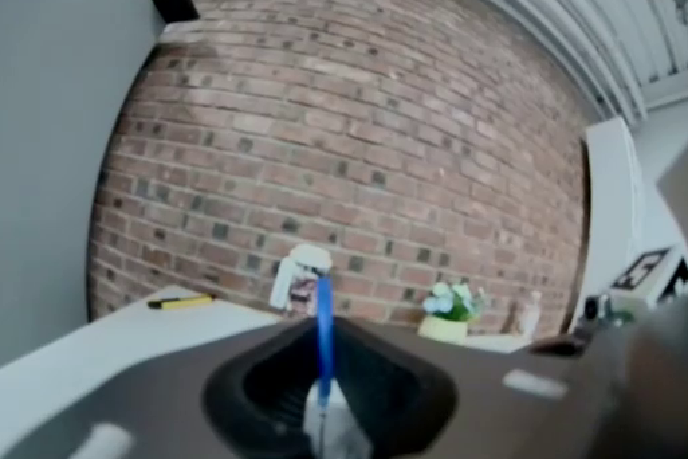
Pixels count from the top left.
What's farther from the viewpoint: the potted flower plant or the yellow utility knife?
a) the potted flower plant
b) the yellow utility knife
a)

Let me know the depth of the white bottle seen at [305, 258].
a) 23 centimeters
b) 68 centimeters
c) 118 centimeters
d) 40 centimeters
d)

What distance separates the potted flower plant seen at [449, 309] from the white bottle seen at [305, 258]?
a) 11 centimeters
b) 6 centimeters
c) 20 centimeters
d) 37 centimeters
d)

